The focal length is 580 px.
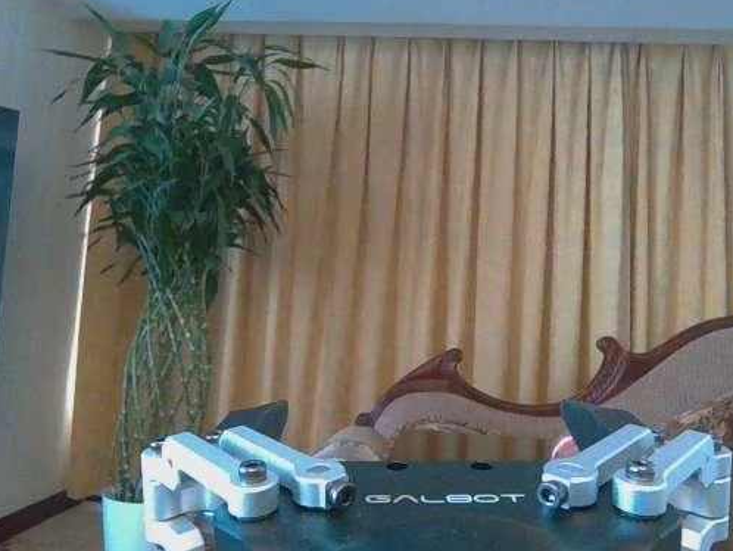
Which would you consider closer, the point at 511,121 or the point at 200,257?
the point at 200,257

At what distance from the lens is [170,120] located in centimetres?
203.0

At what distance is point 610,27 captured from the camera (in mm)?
2435

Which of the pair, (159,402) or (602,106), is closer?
(159,402)

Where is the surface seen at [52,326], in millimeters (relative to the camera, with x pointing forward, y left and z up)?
(2659, 1405, -228)

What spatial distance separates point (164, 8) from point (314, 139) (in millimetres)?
844

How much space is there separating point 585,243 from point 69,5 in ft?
8.225

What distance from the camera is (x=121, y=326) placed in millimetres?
2881

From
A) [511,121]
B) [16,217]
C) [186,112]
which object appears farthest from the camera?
[511,121]

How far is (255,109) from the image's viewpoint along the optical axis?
2.834m

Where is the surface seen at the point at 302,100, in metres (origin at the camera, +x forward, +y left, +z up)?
(2.821, 0.306, 0.844)

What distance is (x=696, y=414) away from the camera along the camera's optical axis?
69.48 inches

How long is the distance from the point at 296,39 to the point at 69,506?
2.467 metres

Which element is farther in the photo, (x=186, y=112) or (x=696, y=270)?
(x=696, y=270)

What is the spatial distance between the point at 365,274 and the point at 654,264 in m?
1.319

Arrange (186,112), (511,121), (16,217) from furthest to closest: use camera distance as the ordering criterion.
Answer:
(511,121) → (16,217) → (186,112)

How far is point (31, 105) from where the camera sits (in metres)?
2.466

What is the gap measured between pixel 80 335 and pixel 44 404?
1.156 ft

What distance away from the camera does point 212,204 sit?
6.830 feet

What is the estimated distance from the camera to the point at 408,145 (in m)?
2.744

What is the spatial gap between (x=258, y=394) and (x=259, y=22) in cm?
171.4

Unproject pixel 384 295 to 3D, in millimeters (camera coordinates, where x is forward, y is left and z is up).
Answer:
(2705, -89, -92)

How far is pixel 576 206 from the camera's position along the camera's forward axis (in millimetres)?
2580
